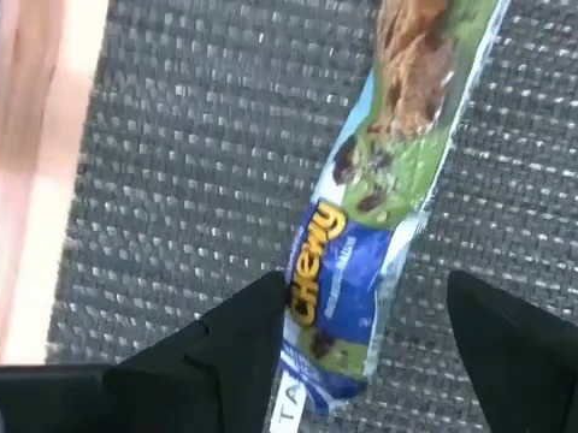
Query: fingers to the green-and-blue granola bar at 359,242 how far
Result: 0.017 m
